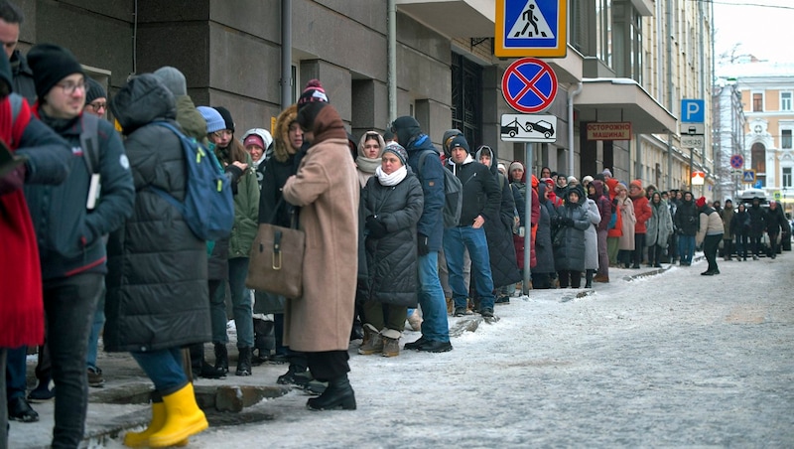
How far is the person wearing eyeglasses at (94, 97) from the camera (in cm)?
726.6
